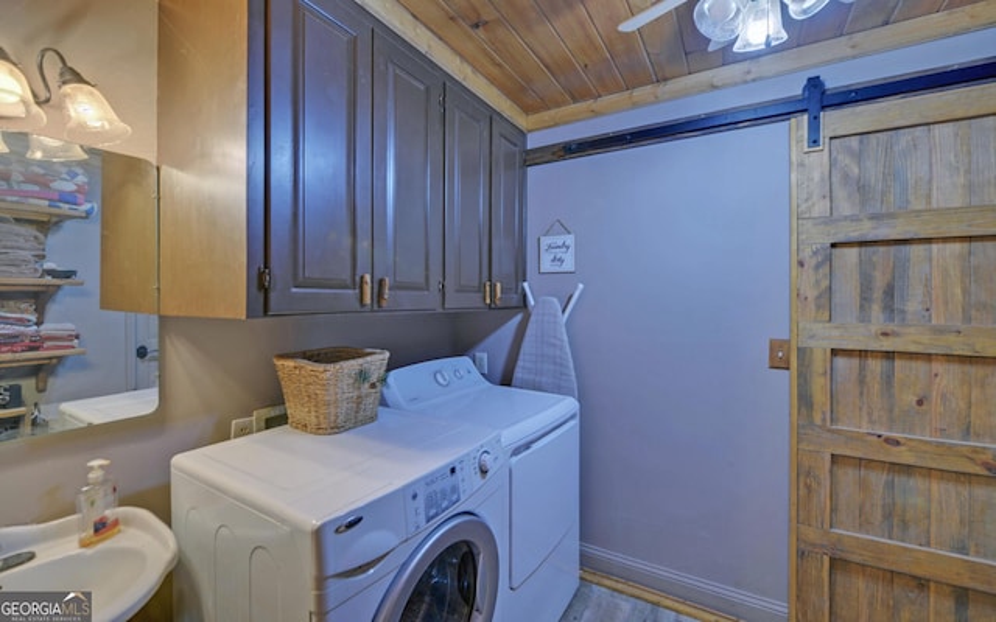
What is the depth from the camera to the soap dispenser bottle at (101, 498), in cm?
103.4
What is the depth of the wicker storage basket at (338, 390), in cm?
129.3
